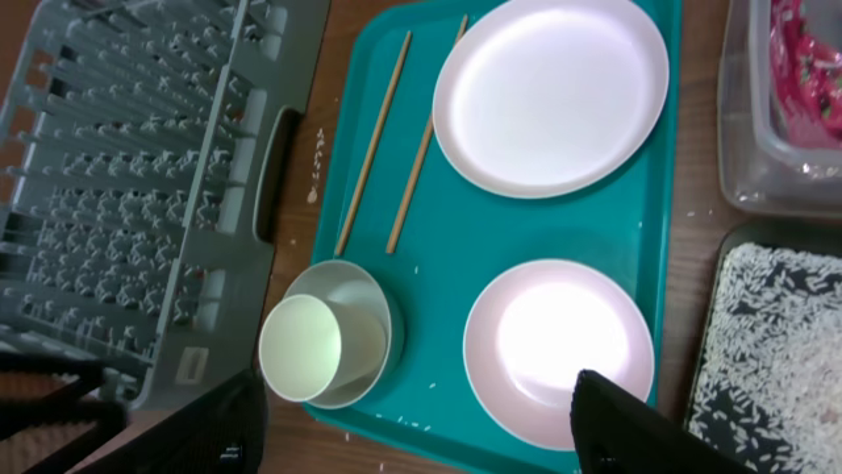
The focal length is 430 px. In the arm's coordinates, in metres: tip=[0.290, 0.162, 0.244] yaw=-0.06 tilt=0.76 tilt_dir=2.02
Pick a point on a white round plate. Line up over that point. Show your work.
White round plate: pixel (557, 324)
Where the gripper would land: (557, 350)
Offset right in the image ~ 0.001 m
Offset up in the image ~ 0.018 m
Image right, in the arm's axes = (cos(yaw), sin(yaw)) = (cos(-0.06), sin(-0.06)) = (0.998, -0.060)
Image up, in the arm's axes = (-sin(yaw), cos(yaw)) = (0.060, 0.998)
Move = offset right * image right + offset up * image up = 0.001 * (0.998, -0.060) + 0.018 * (0.060, 0.998) = (0.002, 0.018) m
Target = tip + move = (0.290, 0.162) + (0.002, 0.018) = (0.292, 0.180) m
Distance to move = sqrt(0.002**2 + 0.018**2) = 0.018 m
Already lined up (within 0.02 m)? 0.018 < 0.02, so yes
